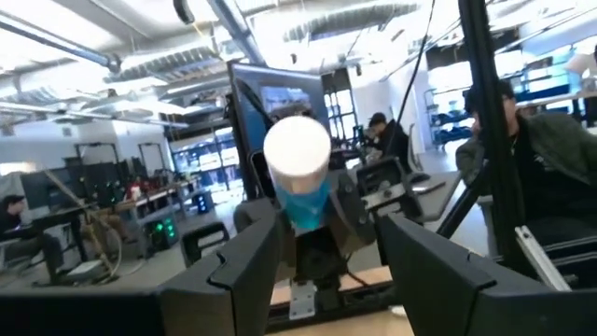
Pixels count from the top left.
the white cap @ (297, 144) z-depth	10.4 cm.
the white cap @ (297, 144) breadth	2.2 cm.
